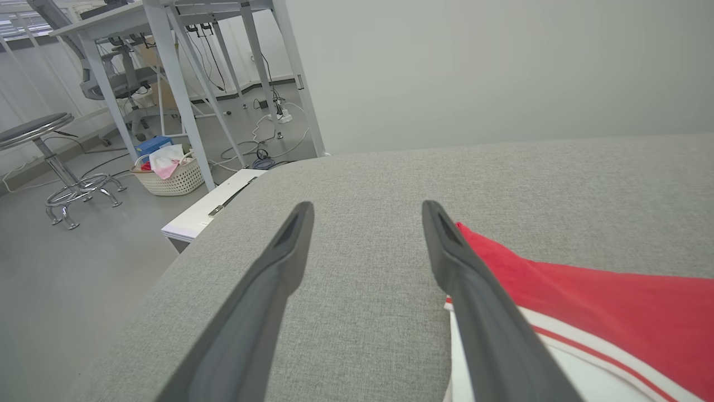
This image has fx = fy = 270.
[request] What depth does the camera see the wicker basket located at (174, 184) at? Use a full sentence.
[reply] Relative to the camera, the wicker basket located at (174, 184) sits at a depth of 49 inches.
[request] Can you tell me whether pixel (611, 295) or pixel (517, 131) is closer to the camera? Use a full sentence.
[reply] Looking at pixel (611, 295) and pixel (517, 131), the camera sits closer to pixel (611, 295).
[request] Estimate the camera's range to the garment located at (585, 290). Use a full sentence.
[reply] From where the picture was taken, the garment located at (585, 290) is about 7 inches away.
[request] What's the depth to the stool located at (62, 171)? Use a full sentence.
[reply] The depth of the stool located at (62, 171) is 52 inches.
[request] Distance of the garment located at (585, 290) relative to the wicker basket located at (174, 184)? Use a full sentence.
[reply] The direct distance between the wicker basket located at (174, 184) and the garment located at (585, 290) works out to 58 inches.
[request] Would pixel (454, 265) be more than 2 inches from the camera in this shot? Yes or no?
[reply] yes
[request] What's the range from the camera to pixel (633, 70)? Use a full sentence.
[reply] The distance from the camera to pixel (633, 70) is 19 inches.
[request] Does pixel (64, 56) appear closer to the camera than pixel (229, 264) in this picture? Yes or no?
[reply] no
